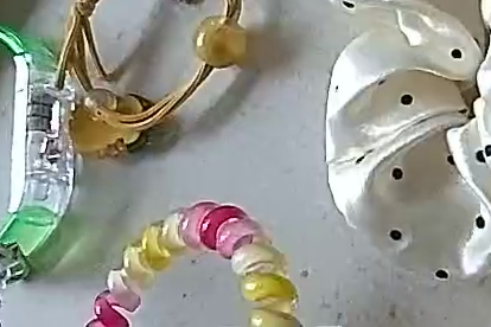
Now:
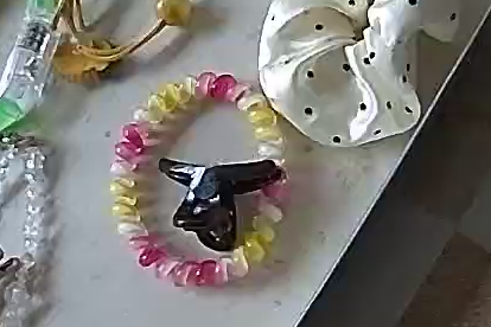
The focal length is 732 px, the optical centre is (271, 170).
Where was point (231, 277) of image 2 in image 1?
out of view
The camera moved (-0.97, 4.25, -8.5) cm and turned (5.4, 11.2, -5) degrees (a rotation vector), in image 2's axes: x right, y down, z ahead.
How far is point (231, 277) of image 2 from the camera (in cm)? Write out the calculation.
In image 1: out of view, so can't triangulate
Estimated depth ≈ 24.6 cm
